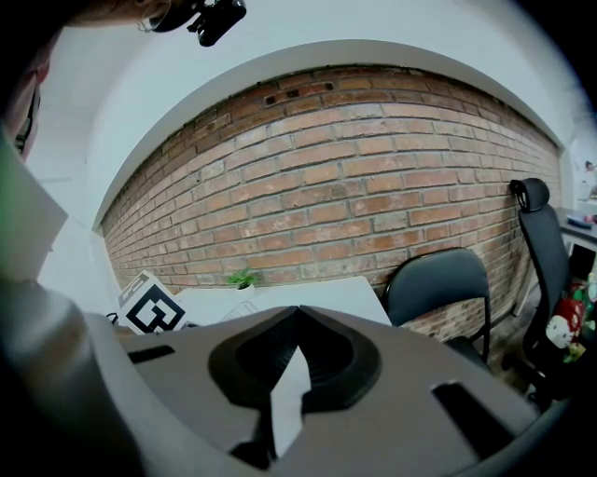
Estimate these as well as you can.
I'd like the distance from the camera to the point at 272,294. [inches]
roughly 16.7 inches
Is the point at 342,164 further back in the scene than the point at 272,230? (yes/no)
no
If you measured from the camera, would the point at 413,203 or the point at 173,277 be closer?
the point at 413,203
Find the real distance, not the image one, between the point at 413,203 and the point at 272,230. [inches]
roughly 17.3 inches
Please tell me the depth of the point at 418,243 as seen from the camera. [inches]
roughly 14.5 inches
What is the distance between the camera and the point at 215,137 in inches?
roughly 15.4 inches
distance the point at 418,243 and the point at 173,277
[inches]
roughly 41.9 inches
